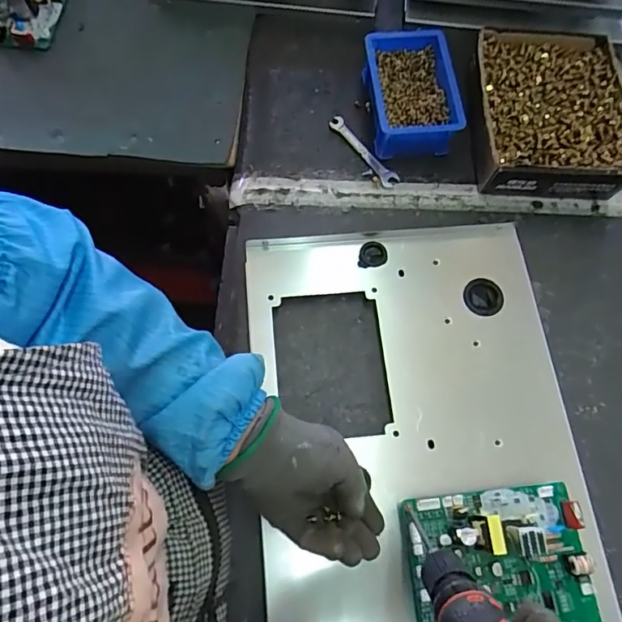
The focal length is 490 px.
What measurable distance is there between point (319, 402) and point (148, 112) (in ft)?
1.366

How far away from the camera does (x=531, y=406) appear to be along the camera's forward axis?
1.603 ft

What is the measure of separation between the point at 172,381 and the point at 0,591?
189 mm

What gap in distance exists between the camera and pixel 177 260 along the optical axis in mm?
1097

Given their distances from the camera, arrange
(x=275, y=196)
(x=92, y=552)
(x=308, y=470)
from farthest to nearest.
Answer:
(x=275, y=196)
(x=308, y=470)
(x=92, y=552)

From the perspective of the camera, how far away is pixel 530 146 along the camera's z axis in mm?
598

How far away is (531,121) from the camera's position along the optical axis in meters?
0.608

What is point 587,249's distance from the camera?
1.899 ft

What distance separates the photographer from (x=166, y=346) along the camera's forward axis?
0.335 m

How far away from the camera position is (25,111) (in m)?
0.605

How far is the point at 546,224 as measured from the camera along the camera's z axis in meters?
0.588

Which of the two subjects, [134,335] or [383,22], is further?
[383,22]

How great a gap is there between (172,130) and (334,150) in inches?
7.97

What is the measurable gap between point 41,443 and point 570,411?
0.498 metres

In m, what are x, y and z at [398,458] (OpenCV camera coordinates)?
(0.084, 0.142, 0.469)

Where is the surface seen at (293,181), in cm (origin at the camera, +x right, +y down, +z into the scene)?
(-2.1, -15.7, 58.8)

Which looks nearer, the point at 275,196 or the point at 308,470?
the point at 308,470

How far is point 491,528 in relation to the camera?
0.401 meters

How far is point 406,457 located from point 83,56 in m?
0.640

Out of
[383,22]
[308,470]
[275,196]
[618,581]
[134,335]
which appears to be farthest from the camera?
[383,22]

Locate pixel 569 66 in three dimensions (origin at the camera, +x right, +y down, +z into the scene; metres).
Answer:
(0.335, -0.317, 0.631)

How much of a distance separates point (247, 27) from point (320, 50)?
11.0 cm

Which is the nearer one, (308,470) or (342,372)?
(308,470)
